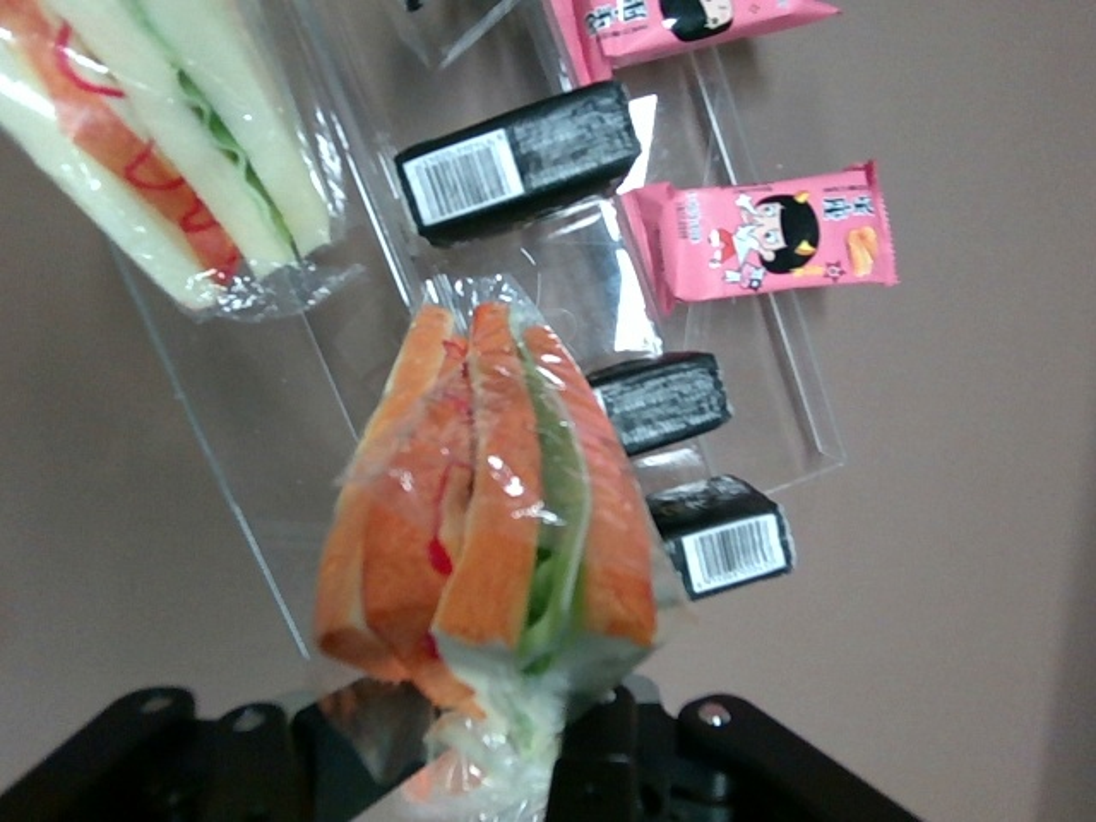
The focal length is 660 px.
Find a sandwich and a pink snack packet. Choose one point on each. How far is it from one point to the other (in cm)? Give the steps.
Sandwich: at (146, 103), depth ≈ 14.1 cm
Pink snack packet: at (809, 232), depth ≈ 28.4 cm
Difference across the image ≈ 19.9 cm
Depth difference = 28.4 − 14.1 = 14.3 cm
Total distance = √(difference across the image² + depth difference²) = √(19.9² + 14.3²) = 24.5 cm
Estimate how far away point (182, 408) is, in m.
0.332
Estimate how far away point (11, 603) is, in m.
0.335
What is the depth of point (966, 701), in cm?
39.7
